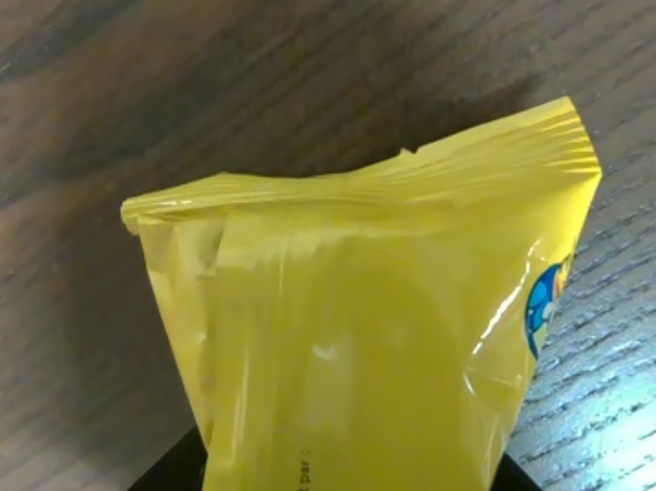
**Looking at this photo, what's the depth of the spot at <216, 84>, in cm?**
9.4 centimeters

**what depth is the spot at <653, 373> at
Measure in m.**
0.093 meters

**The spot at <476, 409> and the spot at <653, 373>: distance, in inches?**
1.6 inches

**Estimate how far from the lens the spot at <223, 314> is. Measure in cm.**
7.0 centimeters

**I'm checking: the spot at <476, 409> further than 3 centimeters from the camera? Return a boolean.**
true

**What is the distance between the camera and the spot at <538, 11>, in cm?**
8.6 centimeters

